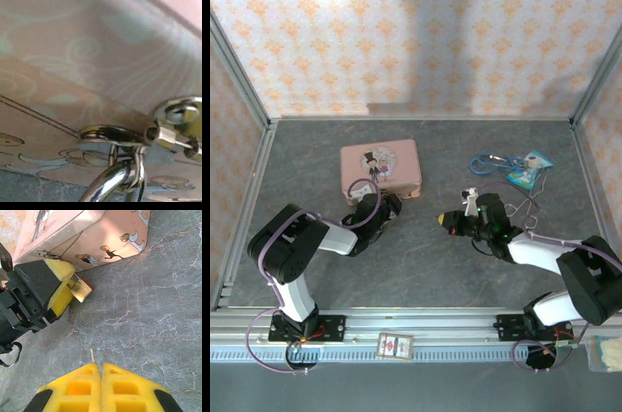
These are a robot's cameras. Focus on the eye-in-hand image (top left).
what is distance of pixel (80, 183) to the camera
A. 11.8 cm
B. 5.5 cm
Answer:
A
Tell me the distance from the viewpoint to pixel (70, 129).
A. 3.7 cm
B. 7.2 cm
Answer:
B
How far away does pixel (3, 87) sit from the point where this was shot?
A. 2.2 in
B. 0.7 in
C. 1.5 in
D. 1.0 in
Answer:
A
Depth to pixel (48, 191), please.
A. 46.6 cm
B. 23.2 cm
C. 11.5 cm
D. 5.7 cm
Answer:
C
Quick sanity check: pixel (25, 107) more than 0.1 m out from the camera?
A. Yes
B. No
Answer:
B
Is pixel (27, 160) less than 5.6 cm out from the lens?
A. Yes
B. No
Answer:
B
